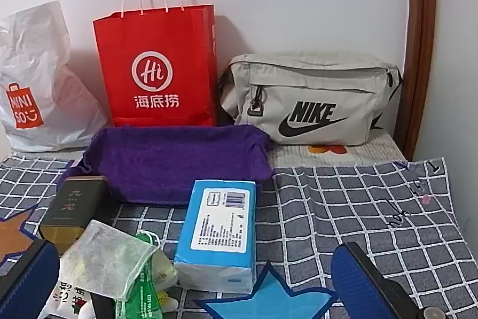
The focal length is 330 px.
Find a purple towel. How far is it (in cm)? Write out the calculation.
Position in the image: (151, 165)
Edges: (73, 167), (268, 164)
Size in pixels = sqrt((268 - 73)**2 + (167 - 164)**2) = 195 px
Actual size ~ 35.0 cm
Distance = focal length * actual size / size in pixels = 330 * 35.0 / 195 = 59.2 cm
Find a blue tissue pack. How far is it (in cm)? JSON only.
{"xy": [214, 257], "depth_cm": 35.6}
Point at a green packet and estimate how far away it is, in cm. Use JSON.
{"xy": [136, 314], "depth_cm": 29.6}
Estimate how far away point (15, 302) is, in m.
0.073
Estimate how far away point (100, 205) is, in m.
0.459
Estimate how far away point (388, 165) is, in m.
0.558
